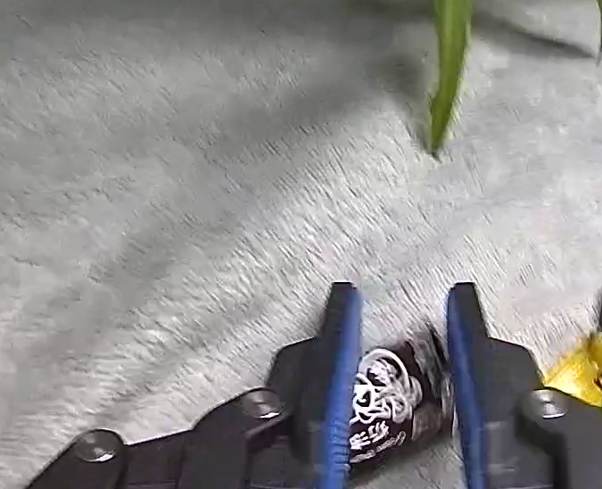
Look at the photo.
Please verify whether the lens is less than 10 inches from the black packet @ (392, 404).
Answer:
Yes.
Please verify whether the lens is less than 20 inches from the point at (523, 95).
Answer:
Yes.
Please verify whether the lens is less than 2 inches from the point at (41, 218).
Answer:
No.
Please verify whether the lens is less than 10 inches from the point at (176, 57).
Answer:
Yes.
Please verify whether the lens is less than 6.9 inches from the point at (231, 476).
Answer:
Yes.
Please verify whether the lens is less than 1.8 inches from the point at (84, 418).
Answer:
No.
